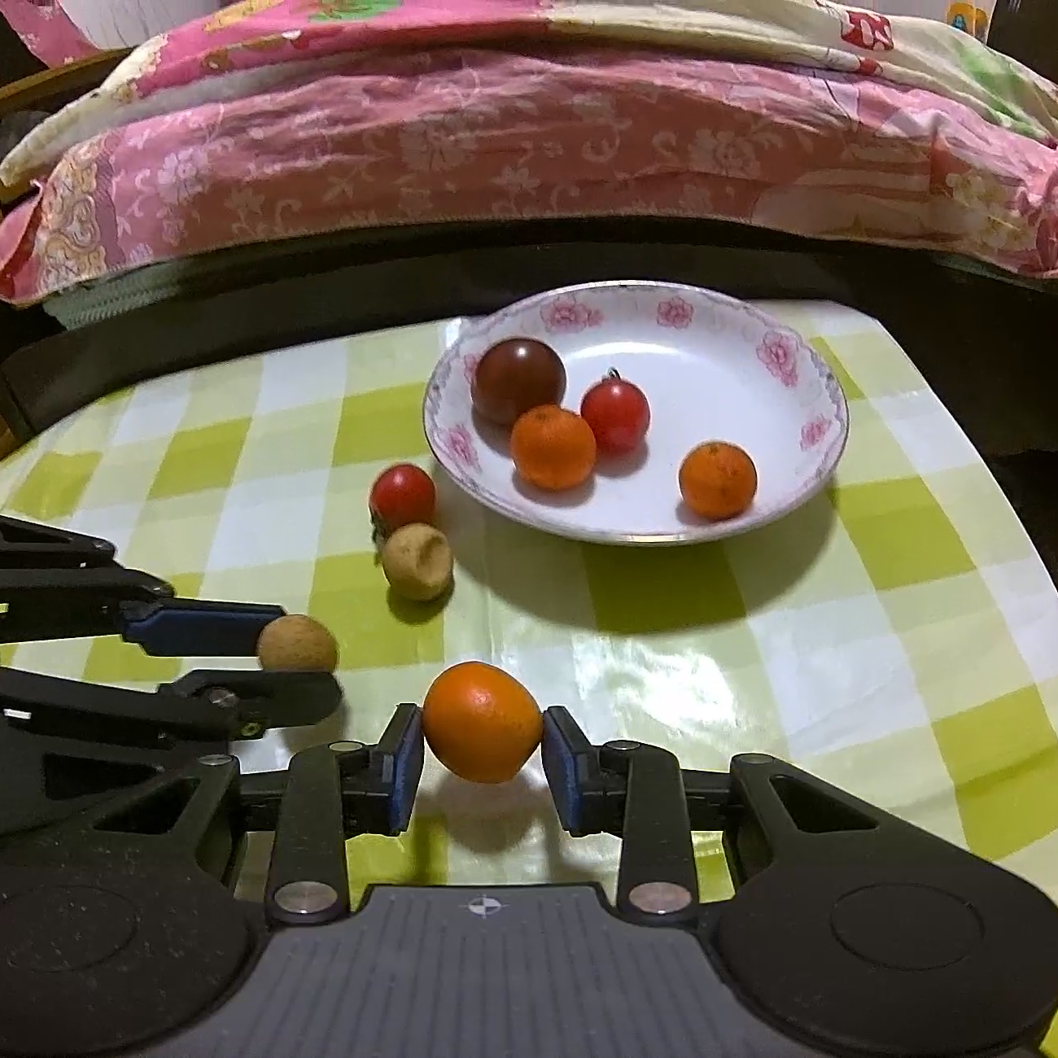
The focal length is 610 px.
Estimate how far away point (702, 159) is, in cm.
26.9
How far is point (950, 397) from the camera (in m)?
0.352
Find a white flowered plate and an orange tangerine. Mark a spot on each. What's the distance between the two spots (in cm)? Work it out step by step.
White flowered plate: pixel (697, 322), depth ≈ 28.7 cm
Orange tangerine: pixel (483, 721), depth ≈ 13.7 cm
Difference across the image ≈ 20.1 cm
Depth difference = 28.7 - 13.7 = 15.0 cm
Total distance = √(difference across the image² + depth difference²) = √(20.1² + 15.0²) = 25.1 cm
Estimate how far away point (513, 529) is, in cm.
24.9
